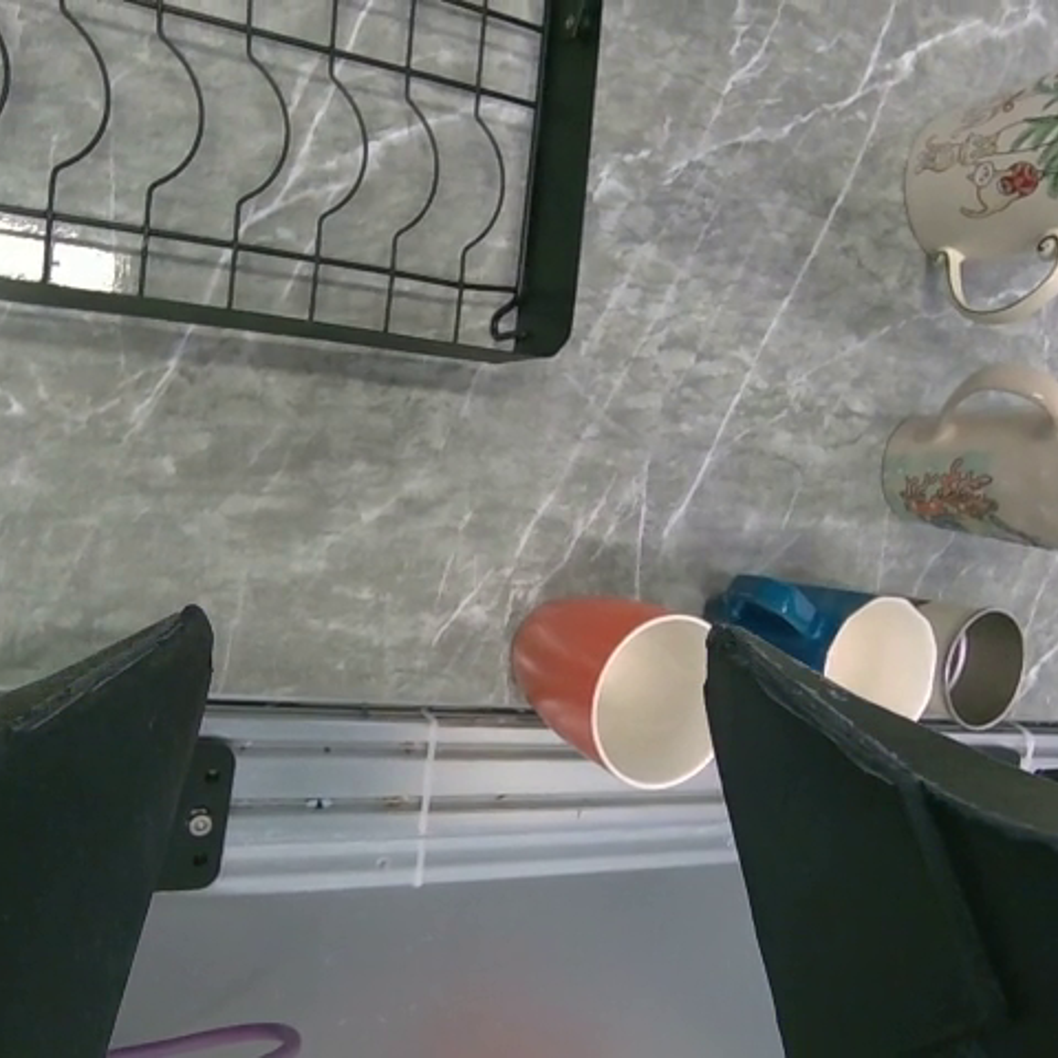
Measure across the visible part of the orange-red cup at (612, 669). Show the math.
True size ≈ 8.4 cm
Endpoints: (612, 598), (612, 774)
Size in the image = 774 - 598 = 176 px
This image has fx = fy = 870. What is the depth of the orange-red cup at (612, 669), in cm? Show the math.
Depth = focal length * true size / size in the image = 870 * 8.4 / 176 = 41.5 cm
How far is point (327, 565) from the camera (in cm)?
42.2
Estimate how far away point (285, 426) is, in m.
0.405
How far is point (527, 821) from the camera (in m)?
0.488
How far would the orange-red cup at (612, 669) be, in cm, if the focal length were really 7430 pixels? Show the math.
Depth = focal length * true size / size in the image = 7430 * 8.4 / 176 = 354.6 cm
